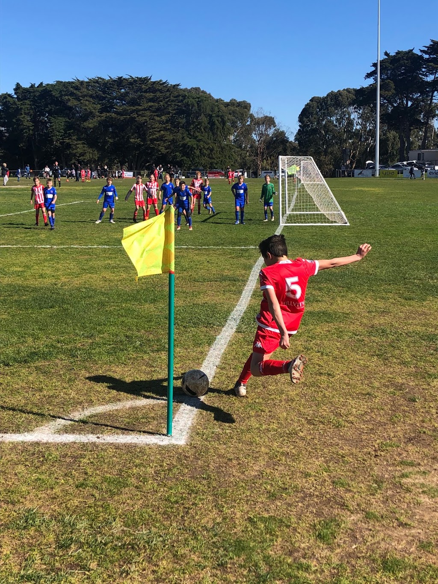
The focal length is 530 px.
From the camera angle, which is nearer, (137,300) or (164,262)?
(164,262)

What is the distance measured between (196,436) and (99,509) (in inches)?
49.4

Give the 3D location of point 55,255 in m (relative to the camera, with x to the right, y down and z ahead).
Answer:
(-4.47, -0.99, 14.60)

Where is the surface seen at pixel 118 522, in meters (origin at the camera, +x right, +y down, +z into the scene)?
(-0.68, 1.57, 3.63)

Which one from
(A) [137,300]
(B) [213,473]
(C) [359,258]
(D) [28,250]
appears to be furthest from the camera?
(D) [28,250]

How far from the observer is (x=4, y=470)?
4.27m

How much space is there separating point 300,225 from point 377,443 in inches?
669

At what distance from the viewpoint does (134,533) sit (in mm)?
3512

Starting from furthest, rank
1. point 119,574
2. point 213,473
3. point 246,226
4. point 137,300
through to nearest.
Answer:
point 246,226 → point 137,300 → point 213,473 → point 119,574

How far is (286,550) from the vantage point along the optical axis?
3.35m

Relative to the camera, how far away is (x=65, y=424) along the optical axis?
5.05 meters

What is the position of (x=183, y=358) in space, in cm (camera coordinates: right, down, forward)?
(-45, 84, 675)

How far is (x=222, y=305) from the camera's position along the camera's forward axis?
9367 mm

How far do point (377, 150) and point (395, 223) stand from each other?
55.3m

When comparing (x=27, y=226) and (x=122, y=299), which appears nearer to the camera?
(x=122, y=299)

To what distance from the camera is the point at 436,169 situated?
7394 cm

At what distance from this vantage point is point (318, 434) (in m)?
4.83

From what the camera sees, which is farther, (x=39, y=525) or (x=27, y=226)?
(x=27, y=226)

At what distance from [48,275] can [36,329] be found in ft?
14.0

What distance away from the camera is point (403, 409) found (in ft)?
17.5

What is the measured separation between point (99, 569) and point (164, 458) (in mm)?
1294

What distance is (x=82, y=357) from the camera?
22.3ft

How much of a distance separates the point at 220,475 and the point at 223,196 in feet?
118
